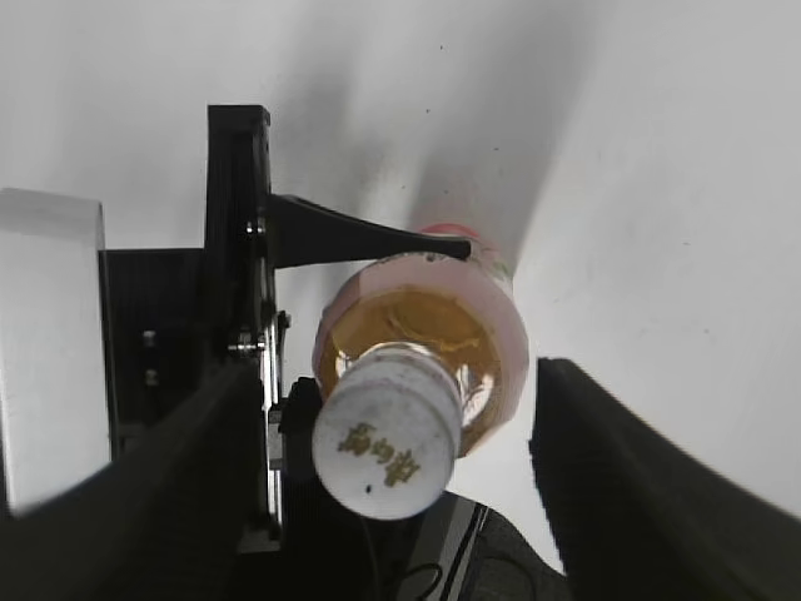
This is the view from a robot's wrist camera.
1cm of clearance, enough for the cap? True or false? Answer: false
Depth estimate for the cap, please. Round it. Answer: 12cm
